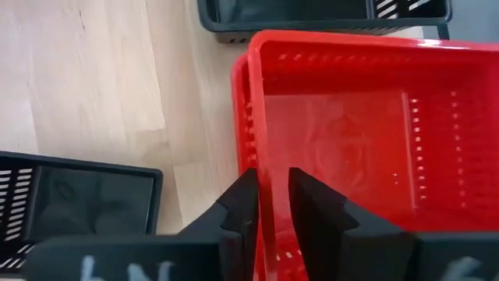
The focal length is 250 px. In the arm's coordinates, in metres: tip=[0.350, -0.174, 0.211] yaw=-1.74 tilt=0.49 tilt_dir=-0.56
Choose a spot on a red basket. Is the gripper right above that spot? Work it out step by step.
Red basket: pixel (366, 109)
Where the gripper would land: (223, 170)
Gap right in the picture ≈ 0.108 m
Gap up in the picture ≈ 0.054 m
Picture right, in the arm's axes = (cos(yaw), sin(yaw)) = (cos(-1.74), sin(-1.74)) = (-0.168, -0.986)
Picture up, in the arm's axes = (-sin(yaw), cos(yaw)) = (0.986, -0.168)
Move = gap right × picture right + gap up × picture up = 0.108 × (-0.168, -0.986) + 0.054 × (0.986, -0.168) = (0.035, -0.116) m
New position = tip + move = (0.350, -0.174) + (0.035, -0.116) = (0.385, -0.290) m
Distance to move = √(0.035² + (-0.116)²) = 0.121 m
Lined up (within 0.02 m)? 0.121 ≥ 0.02, so no
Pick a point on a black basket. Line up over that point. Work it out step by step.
Black basket: pixel (23, 167)
Where the gripper would land: (223, 170)
Gap right in the picture ≈ -0.212 m
Gap up in the picture ≈ 0.003 m
Picture right, in the arm's axes = (cos(yaw), sin(yaw)) = (cos(-1.74), sin(-1.74)) = (-0.168, -0.986)
Picture up, in the arm's axes = (-sin(yaw), cos(yaw)) = (0.986, -0.168)
Move = gap right × picture right + gap up × picture up = -0.212 × (-0.168, -0.986) + 0.003 × (0.986, -0.168) = (0.039, 0.209) m
New position = tip + move = (0.350, -0.174) + (0.039, 0.209) = (0.389, 0.035) m
Distance to move = √(0.039² + 0.209²) = 0.213 m
Already lined up (within 0.02 m)? 0.213 ≥ 0.02, so no
